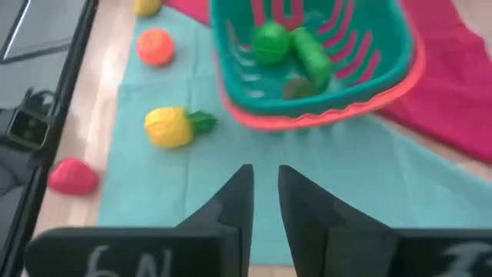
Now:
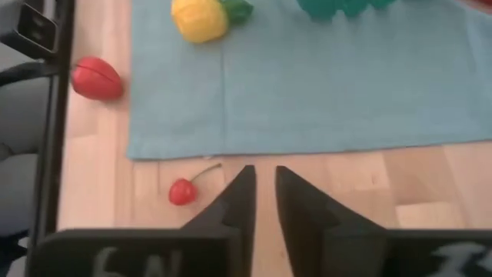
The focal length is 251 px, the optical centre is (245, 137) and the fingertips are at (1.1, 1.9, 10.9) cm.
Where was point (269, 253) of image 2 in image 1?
out of view
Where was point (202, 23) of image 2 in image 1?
[169, 136]
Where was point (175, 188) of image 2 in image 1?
out of view
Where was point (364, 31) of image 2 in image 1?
[309, 147]
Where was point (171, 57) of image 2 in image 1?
[143, 159]
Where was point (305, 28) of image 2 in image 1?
[260, 141]
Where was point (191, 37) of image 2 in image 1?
[159, 146]
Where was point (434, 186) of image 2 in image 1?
out of view
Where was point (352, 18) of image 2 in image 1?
[300, 135]
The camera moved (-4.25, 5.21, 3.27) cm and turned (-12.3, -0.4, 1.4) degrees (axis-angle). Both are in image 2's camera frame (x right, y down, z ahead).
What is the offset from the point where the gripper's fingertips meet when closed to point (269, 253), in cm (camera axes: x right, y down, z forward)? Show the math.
In image 1: out of view, so can't triangulate
Depth ≈ 21.4 cm
Right of the camera = (x − centre x) × depth / focal length = (269 − 245) × 21.4 / 251 = 2.0 cm
Down from the camera = (y − centre y) × depth / focal length = (253 − 137) × 21.4 / 251 = 9.9 cm
From the fingertips = (right, down, depth) − fingertips = (2.0, 9.9, 21.4) − (1.1, 1.9, 10.9) = (0.9, 8.0, 10.5) cm
Would closing now pinch that exact spot? no
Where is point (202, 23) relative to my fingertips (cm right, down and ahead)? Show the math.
In image 1: (169, 136)
Lens distortion: small
Without the rotation = (169, 136) rotated by (12.3, 0.4, -1.4) degrees = (168, 83)
Parallax in y = 83 − 23 = 60 px
Pixels from centre = 83 − 137 = -54 px
Depth = (focal length × move down − pixels from centre × move ahead) / parallax = (251 × 5.21 − (-54) × 3.27) / 60 = (1307.71 − (-176.58)) / 60 = 1484.29 / 60 = 24.7 cm
Right of the camera = (x − centre x) × depth / focal length = (202 − 245) × 24.7 / 251 = -4.2 cm
Down from the camera = (y − centre y) × depth / focal length = (23 − 137) × 24.7 / 251 = -11.2 cm
From the fingertips = (right, down, depth) − fingertips = (-4.2, -11.2, 24.7) − (1.1, 1.9, 10.9) = (-5.3, -13.1, 13.8) cm
Would closing now pinch that exact spot? no
